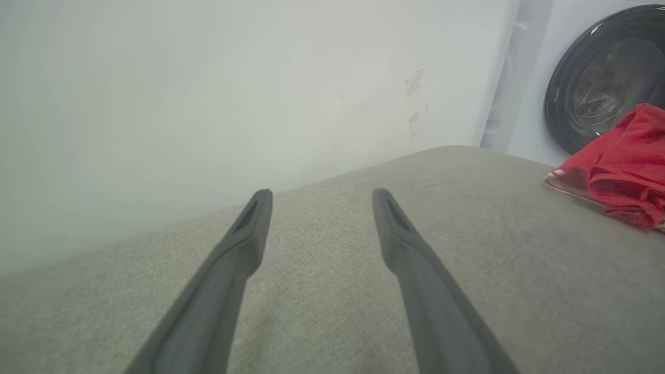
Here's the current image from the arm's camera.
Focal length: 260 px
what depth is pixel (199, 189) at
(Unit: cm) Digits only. 40.3
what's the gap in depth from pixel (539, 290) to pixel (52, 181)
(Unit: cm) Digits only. 12.2
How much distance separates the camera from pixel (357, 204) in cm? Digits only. 27.9
